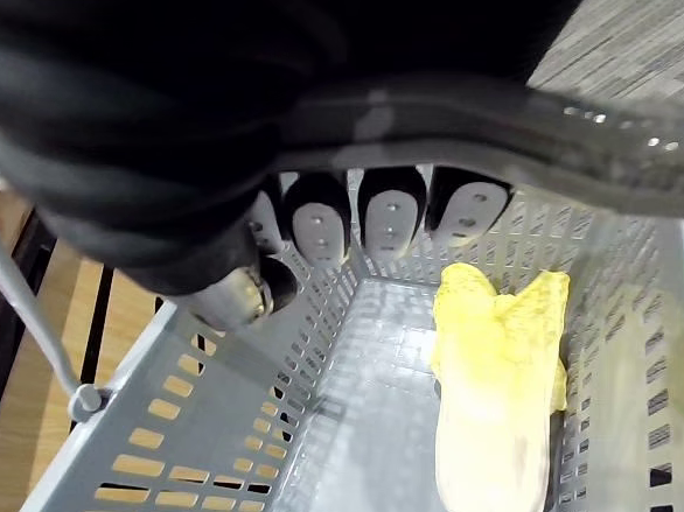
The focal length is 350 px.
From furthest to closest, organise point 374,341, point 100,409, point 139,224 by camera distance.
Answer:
point 374,341
point 100,409
point 139,224

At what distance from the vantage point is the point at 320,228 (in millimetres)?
89

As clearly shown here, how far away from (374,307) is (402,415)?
10.5 cm

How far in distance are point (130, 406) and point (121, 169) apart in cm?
13.9

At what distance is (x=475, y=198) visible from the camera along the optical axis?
0.269 feet

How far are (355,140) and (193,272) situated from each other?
4.1 centimetres

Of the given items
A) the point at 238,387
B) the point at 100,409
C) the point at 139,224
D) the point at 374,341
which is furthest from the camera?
the point at 374,341

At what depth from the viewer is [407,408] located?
0.28m

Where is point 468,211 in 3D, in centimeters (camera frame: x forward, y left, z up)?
(8.7, -3.1, 1.1)

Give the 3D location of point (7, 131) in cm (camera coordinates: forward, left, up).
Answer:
(4.5, 4.5, 1.7)

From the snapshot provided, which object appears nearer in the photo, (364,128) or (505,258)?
(364,128)

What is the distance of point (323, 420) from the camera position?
0.29m

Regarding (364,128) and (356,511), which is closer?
(364,128)

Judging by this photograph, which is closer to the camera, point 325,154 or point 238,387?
point 325,154

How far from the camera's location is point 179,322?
17.0 cm

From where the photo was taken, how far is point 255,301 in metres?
0.09

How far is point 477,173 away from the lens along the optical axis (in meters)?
0.07

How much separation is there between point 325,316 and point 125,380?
200 mm

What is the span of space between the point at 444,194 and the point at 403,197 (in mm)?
10

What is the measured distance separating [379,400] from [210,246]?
10.40 inches

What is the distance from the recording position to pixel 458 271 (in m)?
0.29

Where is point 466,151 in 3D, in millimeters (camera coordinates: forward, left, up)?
(67, -23, 19)

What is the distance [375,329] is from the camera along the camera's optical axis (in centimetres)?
33.5
